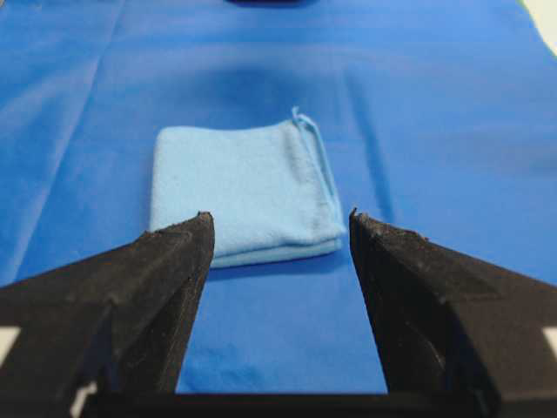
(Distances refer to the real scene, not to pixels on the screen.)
Measured point to point, point [164, 204] and point [94, 79] are 22.6 cm apart.
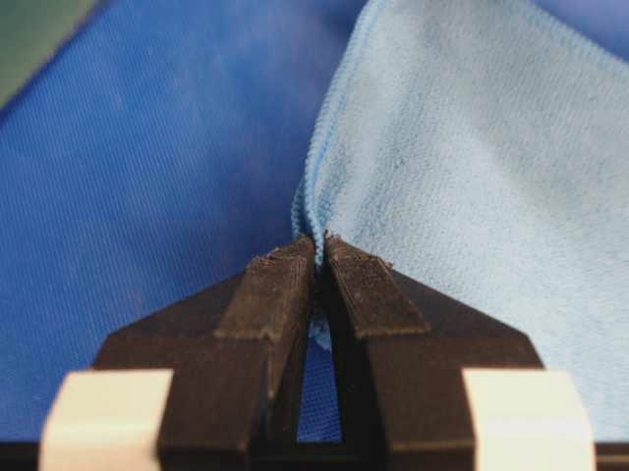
Measured point to point, point [283, 149] and point [213, 88] are 3.6 cm apart.
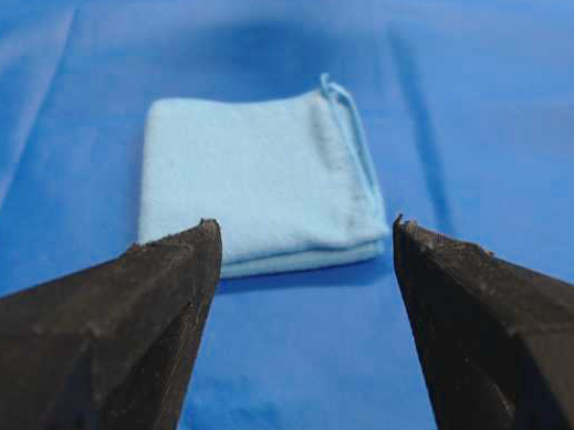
Measured point to point, point [450, 427] and point [326, 261] are 27.5 cm apart.
